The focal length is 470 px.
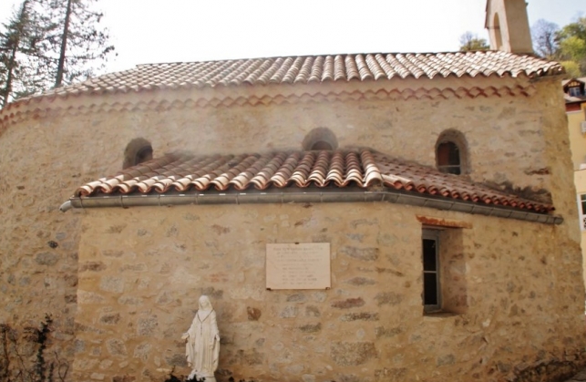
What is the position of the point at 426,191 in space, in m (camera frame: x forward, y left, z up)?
(6.36, -1.82, 0.00)

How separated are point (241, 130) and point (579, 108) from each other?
32080 millimetres

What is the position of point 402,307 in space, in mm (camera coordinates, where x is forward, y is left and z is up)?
(6011, -1406, -1499)

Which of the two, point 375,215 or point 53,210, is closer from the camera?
point 375,215

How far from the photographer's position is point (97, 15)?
19931 mm

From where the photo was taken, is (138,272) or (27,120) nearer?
(138,272)

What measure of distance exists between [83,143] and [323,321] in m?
6.16

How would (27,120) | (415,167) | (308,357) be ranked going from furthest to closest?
(27,120)
(415,167)
(308,357)

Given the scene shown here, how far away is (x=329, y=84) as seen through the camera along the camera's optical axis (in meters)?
8.65

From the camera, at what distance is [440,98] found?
876 centimetres

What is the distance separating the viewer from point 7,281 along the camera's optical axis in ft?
29.5

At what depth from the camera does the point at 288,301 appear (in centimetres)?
595

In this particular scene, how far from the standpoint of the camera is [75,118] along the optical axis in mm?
9390

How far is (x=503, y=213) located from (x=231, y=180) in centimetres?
422

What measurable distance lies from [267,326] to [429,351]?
216 cm

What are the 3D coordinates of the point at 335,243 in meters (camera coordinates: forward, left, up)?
(6.03, -0.55, -0.68)

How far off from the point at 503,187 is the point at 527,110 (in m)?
1.56

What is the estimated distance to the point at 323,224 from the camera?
6078 millimetres

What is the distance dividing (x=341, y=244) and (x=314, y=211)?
21.8 inches

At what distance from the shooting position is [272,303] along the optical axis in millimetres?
5994

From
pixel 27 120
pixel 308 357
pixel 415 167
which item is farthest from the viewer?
pixel 27 120

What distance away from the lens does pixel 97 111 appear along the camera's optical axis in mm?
9254

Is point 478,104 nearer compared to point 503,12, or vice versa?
point 478,104
